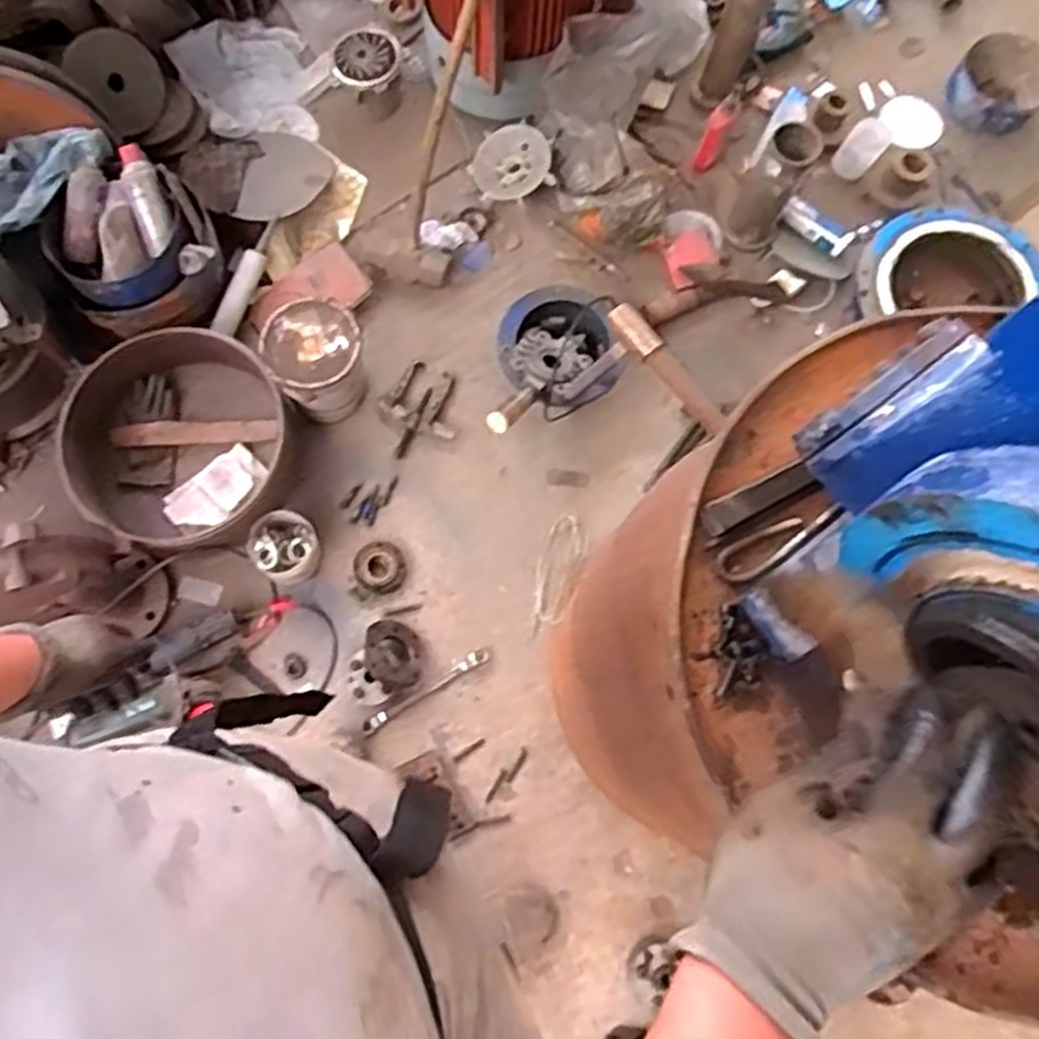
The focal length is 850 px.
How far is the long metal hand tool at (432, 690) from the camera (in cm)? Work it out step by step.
Opposite edges: (363, 730), (490, 651)
True size parallel to the image plane ≈ 27.2 cm
Size in the image = √((490 - 363)² + (730 - 651)²) = 150 px
Depth = focal length · true size / size in the image = 850 · 27.2 / 150 = 154.1 cm
